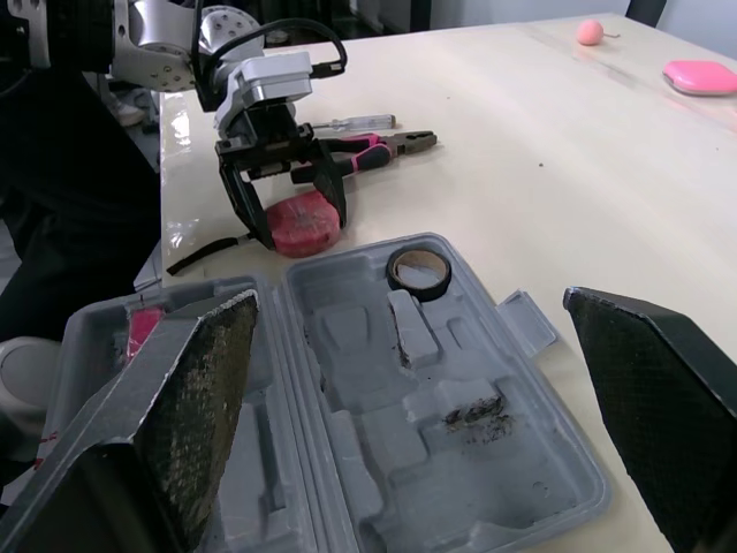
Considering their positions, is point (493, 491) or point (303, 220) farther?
point (303, 220)

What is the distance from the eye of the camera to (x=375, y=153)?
1.354 feet

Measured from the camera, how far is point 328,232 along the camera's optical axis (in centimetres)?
33.1

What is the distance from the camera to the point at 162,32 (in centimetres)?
29.8

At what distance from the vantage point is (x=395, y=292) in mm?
285

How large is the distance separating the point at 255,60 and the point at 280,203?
4.31 inches

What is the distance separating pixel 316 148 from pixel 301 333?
167 mm

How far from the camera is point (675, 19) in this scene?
77.8cm

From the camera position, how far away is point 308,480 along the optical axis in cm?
20.0

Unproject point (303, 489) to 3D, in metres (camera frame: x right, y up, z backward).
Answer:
(-0.028, -0.092, -0.196)

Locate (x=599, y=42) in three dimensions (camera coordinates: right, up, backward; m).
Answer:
(0.365, 0.372, -0.696)

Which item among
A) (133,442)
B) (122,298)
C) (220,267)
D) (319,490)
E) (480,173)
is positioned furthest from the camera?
(480,173)

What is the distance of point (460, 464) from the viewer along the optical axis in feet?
0.71

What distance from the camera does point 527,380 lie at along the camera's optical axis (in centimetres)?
23.5

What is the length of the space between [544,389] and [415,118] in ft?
1.14

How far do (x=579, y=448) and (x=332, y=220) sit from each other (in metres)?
0.22

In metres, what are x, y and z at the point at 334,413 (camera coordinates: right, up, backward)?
(-0.016, -0.066, -0.222)

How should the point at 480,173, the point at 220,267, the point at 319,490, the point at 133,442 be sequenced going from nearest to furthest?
1. the point at 133,442
2. the point at 319,490
3. the point at 220,267
4. the point at 480,173

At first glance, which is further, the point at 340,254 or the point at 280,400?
the point at 340,254

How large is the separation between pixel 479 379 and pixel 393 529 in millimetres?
84

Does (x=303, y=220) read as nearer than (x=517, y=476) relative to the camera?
No

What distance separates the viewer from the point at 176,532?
0.06 metres

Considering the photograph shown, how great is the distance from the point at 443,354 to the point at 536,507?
0.09m
